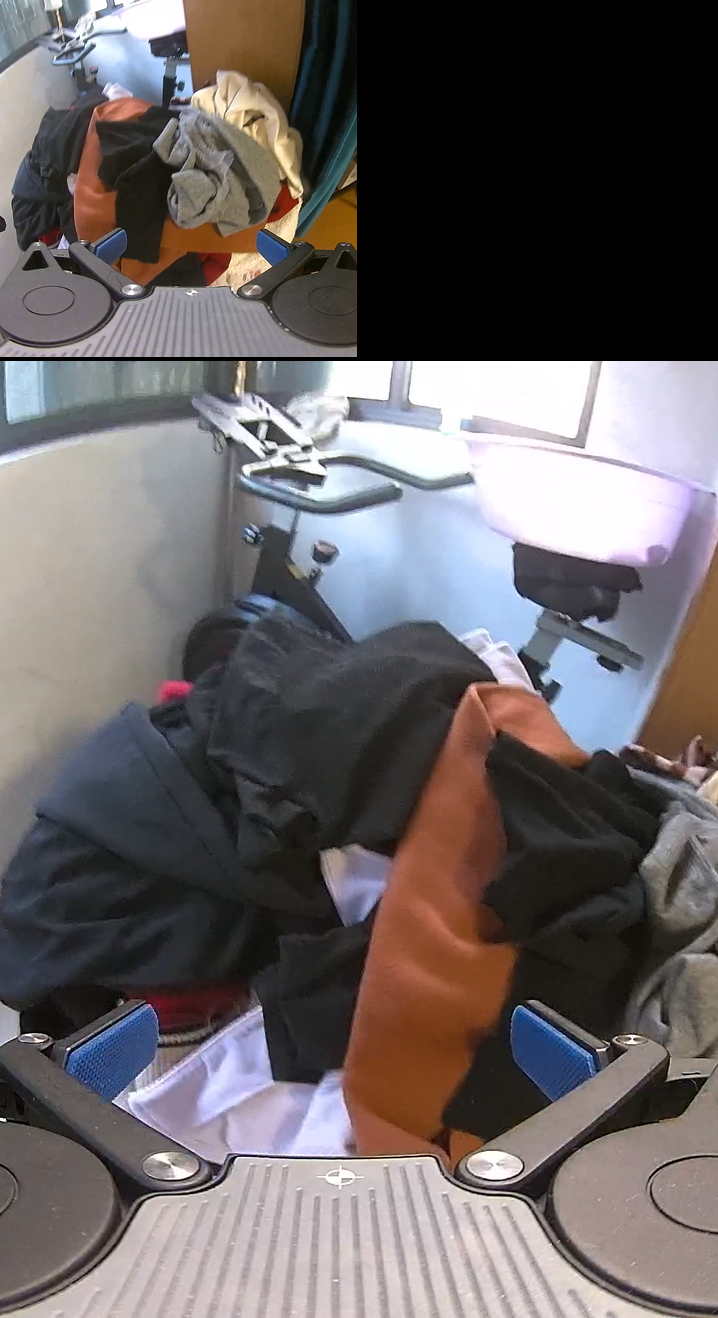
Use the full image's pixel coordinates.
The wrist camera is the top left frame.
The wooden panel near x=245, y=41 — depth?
roughly 405 millimetres

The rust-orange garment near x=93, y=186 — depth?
roughly 399 millimetres

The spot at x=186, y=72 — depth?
roughly 813 millimetres

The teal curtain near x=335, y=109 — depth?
roughly 363 millimetres

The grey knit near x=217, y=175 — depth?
roughly 357 millimetres

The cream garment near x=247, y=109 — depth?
roughly 405 millimetres

